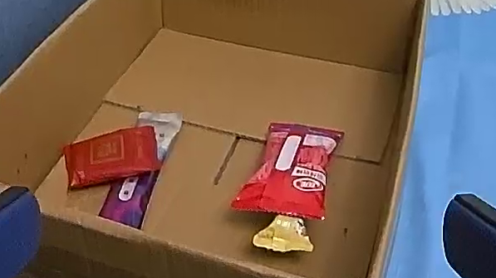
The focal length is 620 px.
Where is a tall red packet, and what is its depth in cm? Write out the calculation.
Location: (116, 154)
Opposite edges: (65, 167), (157, 145)
Apparent size = √((157 − 65)² + (167 − 145)²) = 95 px
Real size ≈ 7.8 cm
Depth = focal length × real size ÷ apparent size = 620 × 7.8 ÷ 95 = 50.9 cm
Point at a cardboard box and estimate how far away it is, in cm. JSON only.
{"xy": [237, 42], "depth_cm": 64.9}
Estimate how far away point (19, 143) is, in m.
0.448
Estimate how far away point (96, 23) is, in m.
0.541
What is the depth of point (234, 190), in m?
0.483
